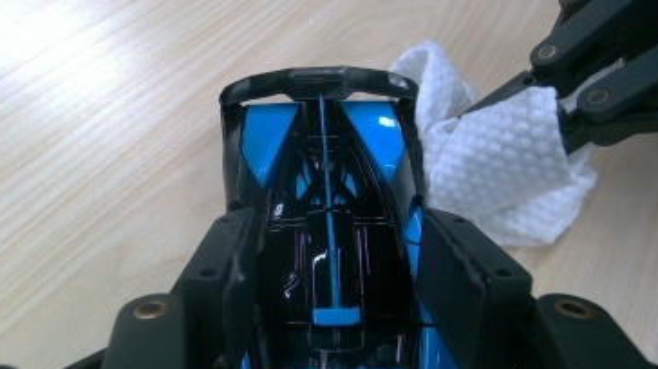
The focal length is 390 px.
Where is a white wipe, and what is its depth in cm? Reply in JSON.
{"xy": [505, 179], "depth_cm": 9.8}
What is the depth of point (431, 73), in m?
0.129
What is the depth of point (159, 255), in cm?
13.9
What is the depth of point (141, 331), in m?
0.062
